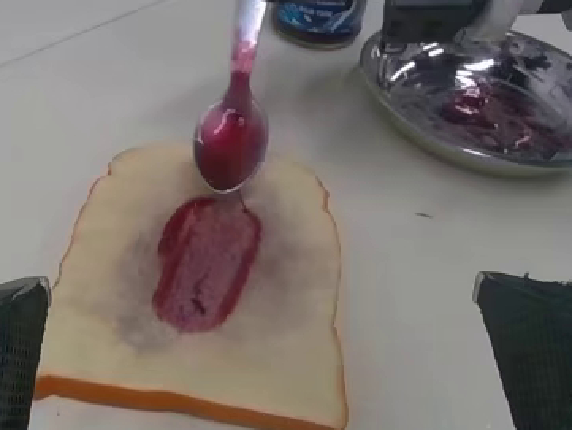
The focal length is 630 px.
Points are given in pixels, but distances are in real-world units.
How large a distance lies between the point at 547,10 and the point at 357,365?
5.60 inches

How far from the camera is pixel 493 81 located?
1.264ft

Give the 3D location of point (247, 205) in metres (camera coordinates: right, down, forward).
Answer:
(-0.016, -0.004, 0.262)

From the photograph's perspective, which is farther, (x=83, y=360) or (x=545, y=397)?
(x=83, y=360)

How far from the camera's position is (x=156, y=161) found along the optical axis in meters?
0.273

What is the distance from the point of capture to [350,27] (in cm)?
39.2

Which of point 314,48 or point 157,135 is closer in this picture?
point 157,135

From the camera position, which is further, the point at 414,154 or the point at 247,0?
the point at 414,154

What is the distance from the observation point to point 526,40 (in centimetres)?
38.6

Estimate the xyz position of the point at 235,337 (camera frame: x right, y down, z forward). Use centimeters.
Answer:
(-1.8, 4.2, 21.3)

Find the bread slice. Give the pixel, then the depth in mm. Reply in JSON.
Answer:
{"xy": [200, 300], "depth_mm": 221}

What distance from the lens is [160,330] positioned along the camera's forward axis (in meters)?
0.209

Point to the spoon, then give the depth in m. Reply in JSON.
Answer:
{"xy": [233, 111], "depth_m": 0.229}

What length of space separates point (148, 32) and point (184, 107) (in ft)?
0.268

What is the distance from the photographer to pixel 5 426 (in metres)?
0.078

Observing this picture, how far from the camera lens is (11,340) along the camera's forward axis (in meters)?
0.081

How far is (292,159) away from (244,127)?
79 mm

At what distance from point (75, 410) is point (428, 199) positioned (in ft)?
0.608

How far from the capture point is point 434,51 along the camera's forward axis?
1.275 ft
